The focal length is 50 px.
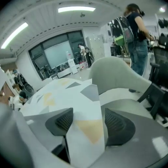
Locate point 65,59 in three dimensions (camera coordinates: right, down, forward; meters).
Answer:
(-1.187, -1.563, 2.943)

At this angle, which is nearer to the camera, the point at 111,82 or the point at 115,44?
the point at 111,82

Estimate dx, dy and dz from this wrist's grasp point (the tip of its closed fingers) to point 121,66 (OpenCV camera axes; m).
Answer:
(0.266, -0.179, 0.180)

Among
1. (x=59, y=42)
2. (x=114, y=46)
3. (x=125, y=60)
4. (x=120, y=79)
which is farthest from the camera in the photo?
(x=114, y=46)

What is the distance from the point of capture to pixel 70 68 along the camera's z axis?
105.98 inches

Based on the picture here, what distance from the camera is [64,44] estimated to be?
2.521 metres

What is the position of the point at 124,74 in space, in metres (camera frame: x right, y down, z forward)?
(0.290, -0.071, 0.288)

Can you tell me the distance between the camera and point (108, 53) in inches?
109.95

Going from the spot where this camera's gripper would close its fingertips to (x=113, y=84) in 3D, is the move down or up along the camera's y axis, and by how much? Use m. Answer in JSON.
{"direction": "up", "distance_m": 0.050}

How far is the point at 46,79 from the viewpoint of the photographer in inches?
109.49

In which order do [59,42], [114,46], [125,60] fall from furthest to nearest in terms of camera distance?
[114,46] > [59,42] > [125,60]

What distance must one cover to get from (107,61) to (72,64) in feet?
8.450

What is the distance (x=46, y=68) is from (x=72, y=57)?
1851 millimetres

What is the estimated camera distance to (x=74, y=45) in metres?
2.704

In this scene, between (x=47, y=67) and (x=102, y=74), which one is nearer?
(x=102, y=74)

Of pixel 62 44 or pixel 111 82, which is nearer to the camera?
pixel 111 82

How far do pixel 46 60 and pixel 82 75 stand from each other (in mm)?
2413

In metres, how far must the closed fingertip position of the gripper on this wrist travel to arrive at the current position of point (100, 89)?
0.292

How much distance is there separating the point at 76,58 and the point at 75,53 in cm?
31.1

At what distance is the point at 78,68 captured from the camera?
2880 millimetres

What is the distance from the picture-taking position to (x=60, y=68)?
10.046 ft

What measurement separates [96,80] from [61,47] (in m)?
3.473

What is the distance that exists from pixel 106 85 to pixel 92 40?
10.071 feet

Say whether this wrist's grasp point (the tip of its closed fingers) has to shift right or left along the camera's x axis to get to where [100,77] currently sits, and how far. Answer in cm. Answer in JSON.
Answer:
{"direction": "right", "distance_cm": 11.1}

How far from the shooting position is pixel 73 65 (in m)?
2.639

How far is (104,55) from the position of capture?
279.1cm

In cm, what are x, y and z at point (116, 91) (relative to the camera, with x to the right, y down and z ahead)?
(58.1, 14.2, 79.3)
